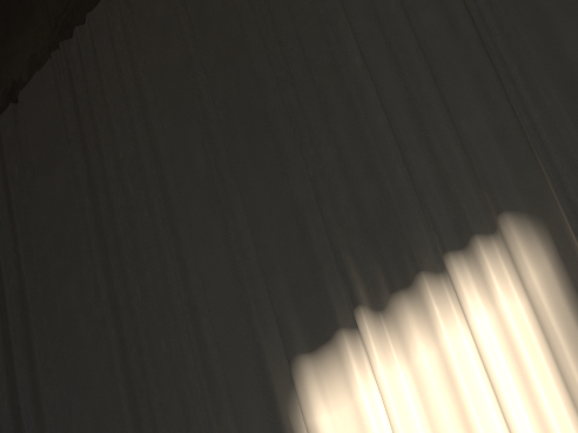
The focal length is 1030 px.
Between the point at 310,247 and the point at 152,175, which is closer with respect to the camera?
the point at 310,247

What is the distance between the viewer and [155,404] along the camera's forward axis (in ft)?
24.0

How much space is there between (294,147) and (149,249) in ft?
4.82

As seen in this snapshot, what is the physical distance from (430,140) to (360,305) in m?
1.05

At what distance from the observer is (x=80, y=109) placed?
9.05m

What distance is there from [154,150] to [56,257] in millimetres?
1339

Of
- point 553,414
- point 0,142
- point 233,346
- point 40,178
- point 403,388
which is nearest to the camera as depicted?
point 553,414

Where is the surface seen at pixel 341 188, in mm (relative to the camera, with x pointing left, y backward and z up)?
(-330, -6705, 169)

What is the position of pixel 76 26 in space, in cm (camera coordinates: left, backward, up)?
(187, -950, 164)

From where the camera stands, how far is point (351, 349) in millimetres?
6172

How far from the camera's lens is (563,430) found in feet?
16.6

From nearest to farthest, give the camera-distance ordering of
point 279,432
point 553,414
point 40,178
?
point 553,414, point 279,432, point 40,178

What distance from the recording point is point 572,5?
589 cm

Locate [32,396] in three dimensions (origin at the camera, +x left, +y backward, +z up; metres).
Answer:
(2.11, -8.30, -1.46)

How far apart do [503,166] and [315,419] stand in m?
1.82

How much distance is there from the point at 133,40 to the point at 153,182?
1375 mm

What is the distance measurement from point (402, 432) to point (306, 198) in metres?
1.85

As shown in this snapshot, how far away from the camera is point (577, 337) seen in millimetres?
5206

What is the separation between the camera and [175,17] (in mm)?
8450

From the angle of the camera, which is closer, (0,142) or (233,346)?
(233,346)

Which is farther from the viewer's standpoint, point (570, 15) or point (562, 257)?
point (570, 15)

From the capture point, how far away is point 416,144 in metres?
6.34

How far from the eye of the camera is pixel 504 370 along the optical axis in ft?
17.7
